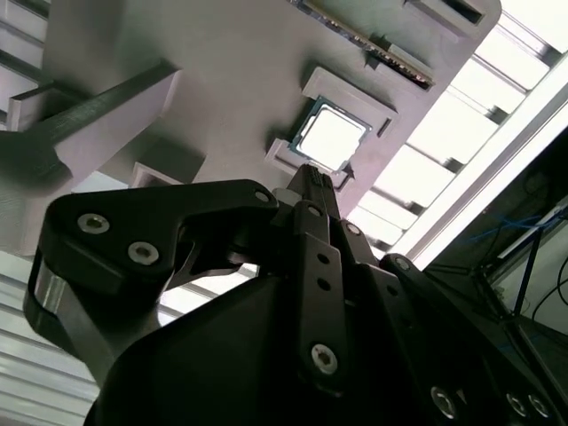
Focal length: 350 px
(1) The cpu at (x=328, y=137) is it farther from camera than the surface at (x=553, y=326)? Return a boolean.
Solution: false
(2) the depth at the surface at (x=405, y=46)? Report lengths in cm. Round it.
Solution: about 20 centimeters
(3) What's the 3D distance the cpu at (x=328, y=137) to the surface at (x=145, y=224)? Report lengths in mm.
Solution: about 150 millimeters
